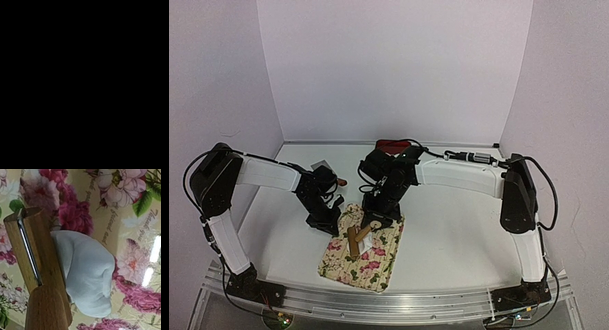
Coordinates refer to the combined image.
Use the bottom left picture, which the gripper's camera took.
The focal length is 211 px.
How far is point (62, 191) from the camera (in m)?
0.143
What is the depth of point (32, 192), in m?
0.153
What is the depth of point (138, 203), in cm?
12.2
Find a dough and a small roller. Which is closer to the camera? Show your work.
Dough: pixel (83, 274), depth ~ 13.9 cm
Small roller: pixel (46, 329), depth ~ 10.0 cm
Depths: 10.0 < 13.9
Closer: small roller
